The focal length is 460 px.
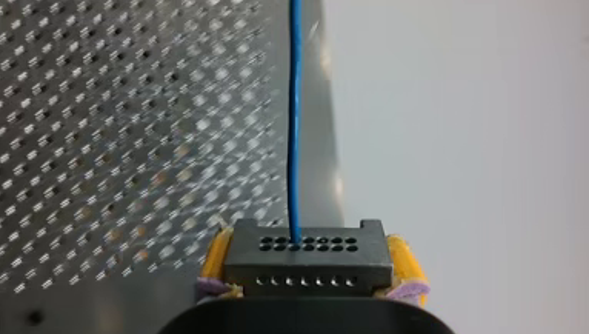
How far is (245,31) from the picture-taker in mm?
393

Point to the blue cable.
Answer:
(294, 103)

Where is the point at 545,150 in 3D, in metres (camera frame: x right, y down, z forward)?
(0.247, -0.017, 0.455)

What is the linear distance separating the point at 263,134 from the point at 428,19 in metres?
0.19

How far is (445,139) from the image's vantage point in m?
0.43

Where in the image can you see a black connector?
(306, 248)

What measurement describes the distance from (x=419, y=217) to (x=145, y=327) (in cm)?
25.8

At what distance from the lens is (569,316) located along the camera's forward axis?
467 millimetres

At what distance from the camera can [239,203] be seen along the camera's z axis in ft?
1.28

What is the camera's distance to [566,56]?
0.45 meters

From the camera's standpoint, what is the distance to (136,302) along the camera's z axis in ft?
1.23

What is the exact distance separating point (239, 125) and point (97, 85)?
116 millimetres

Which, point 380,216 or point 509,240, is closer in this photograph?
point 380,216

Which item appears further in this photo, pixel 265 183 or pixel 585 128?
pixel 585 128

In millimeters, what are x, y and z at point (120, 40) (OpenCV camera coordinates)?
(-139, -101, 377)

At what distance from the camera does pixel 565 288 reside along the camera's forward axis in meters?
0.47

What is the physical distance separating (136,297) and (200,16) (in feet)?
0.77

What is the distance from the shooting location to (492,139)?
1.453 feet
